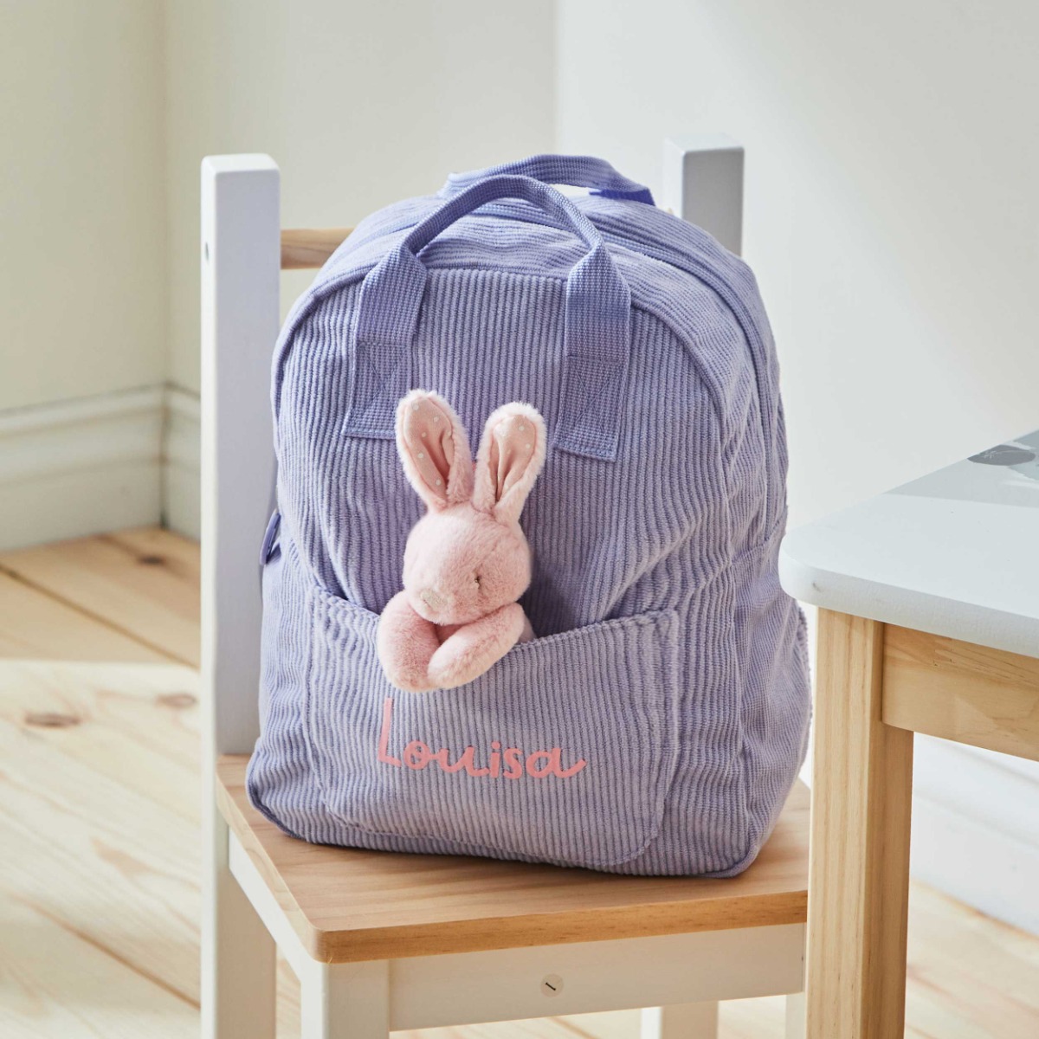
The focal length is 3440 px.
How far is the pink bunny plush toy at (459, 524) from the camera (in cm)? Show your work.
Edges: (434, 393), (408, 692)
True span ≈ 14.7 cm
Span in the image = √((434 - 408)² + (692 - 393)²) = 300 px
Distance from the camera = focal length × true span / span in the image = 3440 × 14.7 / 300 = 168.6 cm
